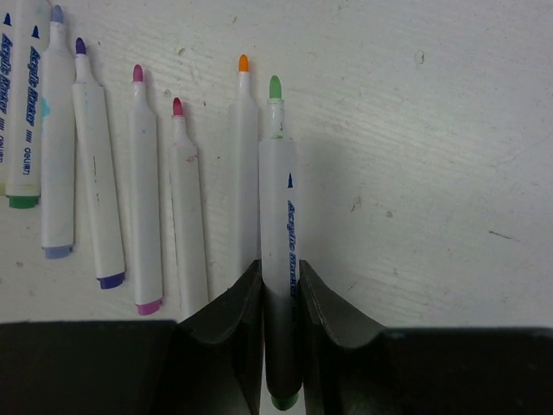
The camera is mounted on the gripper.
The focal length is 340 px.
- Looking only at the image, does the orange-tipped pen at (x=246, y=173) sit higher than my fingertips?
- Yes.
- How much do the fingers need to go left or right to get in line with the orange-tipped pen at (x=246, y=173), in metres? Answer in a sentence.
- Lining my fingers up with the orange-tipped pen at (x=246, y=173) takes a sideways move of 0.015 m left.
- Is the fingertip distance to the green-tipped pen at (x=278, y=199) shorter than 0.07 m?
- Yes
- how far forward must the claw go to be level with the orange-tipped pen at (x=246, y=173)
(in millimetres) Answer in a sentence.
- In the gripper's forward direction, the gap from the tips to the orange-tipped pen at (x=246, y=173) measures 27 mm.
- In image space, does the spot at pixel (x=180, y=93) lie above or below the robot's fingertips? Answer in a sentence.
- In the image, the spot at pixel (x=180, y=93) is above the robot's fingertips.
